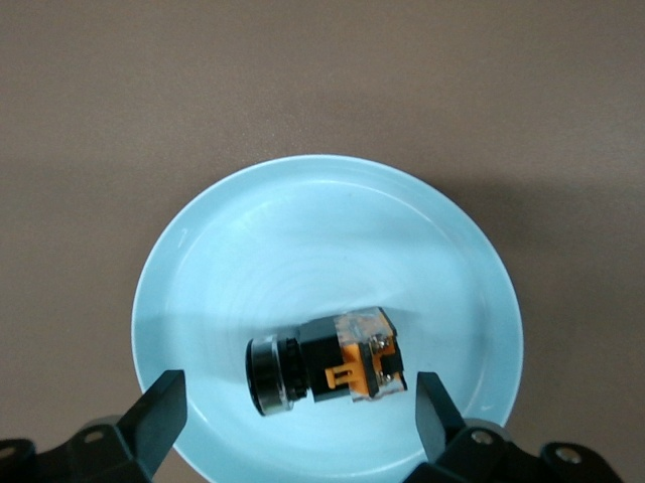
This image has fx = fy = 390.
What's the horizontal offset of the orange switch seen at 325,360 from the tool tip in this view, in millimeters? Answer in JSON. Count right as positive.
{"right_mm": 10}
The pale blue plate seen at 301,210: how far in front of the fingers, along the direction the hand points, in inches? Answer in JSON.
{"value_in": 1.2}
